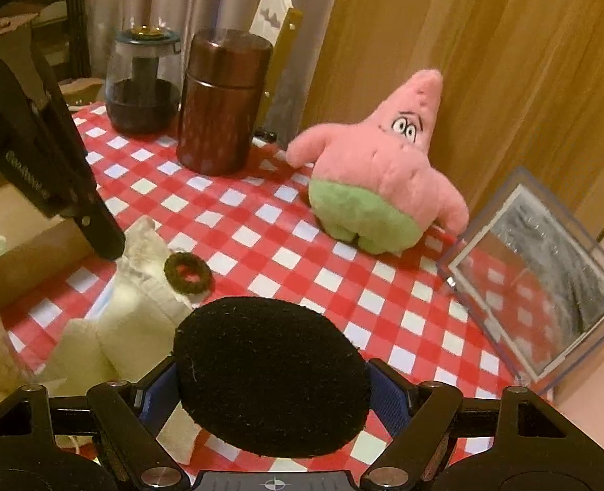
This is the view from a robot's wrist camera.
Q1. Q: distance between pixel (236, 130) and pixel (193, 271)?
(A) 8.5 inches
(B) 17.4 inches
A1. (A)

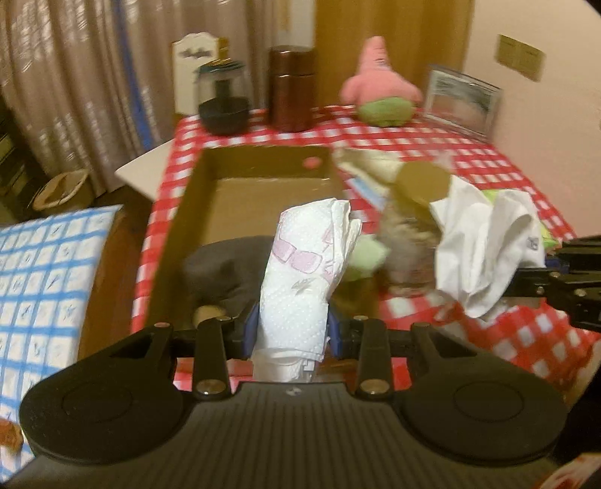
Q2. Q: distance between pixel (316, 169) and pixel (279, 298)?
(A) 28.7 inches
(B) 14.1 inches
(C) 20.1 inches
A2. (B)

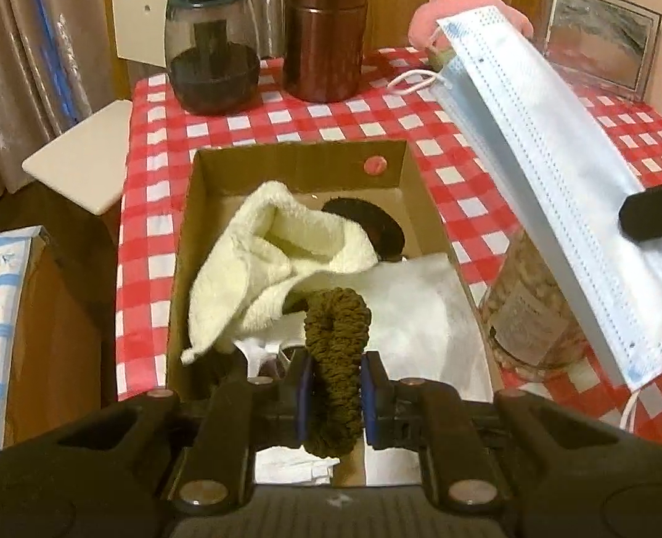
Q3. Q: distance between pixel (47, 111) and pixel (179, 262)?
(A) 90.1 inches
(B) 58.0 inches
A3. (B)

